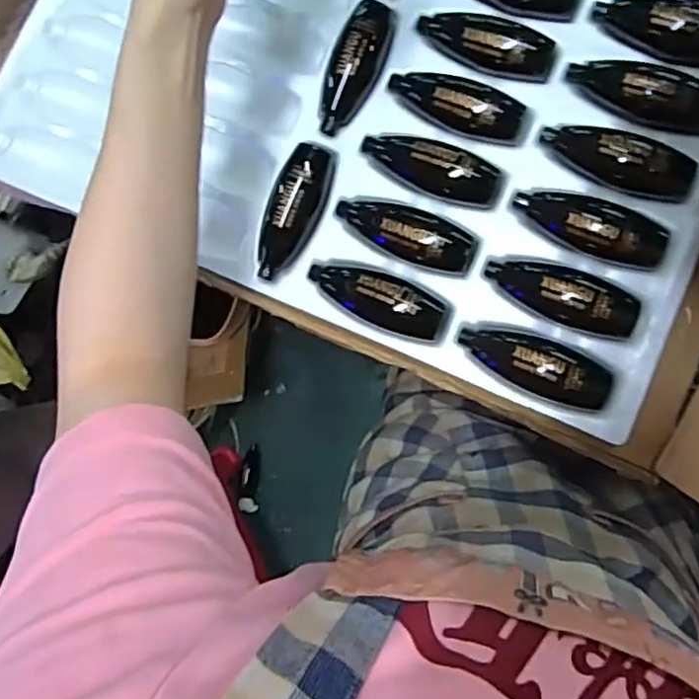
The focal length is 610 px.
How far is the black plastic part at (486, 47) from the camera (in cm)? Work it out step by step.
Edges: (416, 27), (555, 61)
True span ~ 10.4 cm
Apparent span = sqrt((555 - 416)**2 + (61 - 27)**2) = 143 px
Distance = focal length * true span / apparent span = 610 * 10.4 / 143 = 44.4 cm
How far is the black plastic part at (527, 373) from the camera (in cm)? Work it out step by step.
Edges: (459, 333), (610, 396)
True span ~ 10.9 cm
Apparent span = sqrt((610 - 459)**2 + (396 - 333)**2) = 164 px
Distance = focal length * true span / apparent span = 610 * 10.9 / 164 = 40.5 cm
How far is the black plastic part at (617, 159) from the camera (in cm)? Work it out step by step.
Edges: (540, 134), (693, 184)
True span ~ 11.0 cm
Apparent span = sqrt((693 - 540)**2 + (184 - 134)**2) = 161 px
Distance = focal length * true span / apparent span = 610 * 11.0 / 161 = 41.7 cm
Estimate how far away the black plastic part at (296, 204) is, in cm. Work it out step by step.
Edges: (318, 144), (268, 281)
True span ~ 10.6 cm
Apparent span = sqrt((318 - 268)**2 + (281 - 144)**2) = 146 px
Distance = focal length * true span / apparent span = 610 * 10.6 / 146 = 44.3 cm
